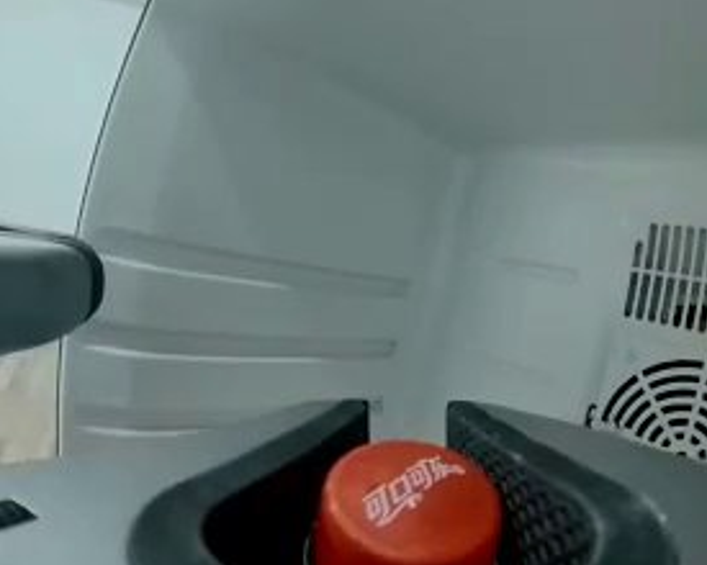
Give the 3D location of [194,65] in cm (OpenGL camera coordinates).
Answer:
(-8.3, 10.5, -17.2)

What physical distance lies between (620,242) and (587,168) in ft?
0.15

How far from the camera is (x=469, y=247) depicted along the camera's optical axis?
0.804 feet

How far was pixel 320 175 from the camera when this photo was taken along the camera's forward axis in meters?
0.22

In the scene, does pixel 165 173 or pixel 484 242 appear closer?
pixel 165 173

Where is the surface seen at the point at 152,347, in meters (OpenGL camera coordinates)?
(-0.106, -0.036, -0.201)

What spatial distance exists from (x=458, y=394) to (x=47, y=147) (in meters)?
1.43

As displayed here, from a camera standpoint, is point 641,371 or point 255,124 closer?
point 641,371

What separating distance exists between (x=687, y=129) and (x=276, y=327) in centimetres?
23.6

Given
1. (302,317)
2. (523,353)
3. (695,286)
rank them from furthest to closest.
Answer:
1. (302,317)
2. (523,353)
3. (695,286)

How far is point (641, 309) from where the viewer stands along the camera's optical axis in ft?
0.52

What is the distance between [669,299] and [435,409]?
162mm

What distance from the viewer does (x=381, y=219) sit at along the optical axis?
25.2 cm

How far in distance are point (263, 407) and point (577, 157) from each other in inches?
9.25

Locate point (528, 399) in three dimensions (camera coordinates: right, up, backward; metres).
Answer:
(0.096, -0.068, -0.205)

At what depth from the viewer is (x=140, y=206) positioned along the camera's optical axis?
0.596 ft

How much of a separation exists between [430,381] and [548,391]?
3.46 inches

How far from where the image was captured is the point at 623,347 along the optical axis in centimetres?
16.4

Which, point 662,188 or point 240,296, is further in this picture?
point 240,296

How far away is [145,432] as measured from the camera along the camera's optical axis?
0.681 feet

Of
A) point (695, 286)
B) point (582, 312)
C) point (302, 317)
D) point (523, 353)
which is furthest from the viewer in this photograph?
point (302, 317)

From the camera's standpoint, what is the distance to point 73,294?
97 millimetres

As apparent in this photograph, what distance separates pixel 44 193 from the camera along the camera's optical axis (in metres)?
1.09
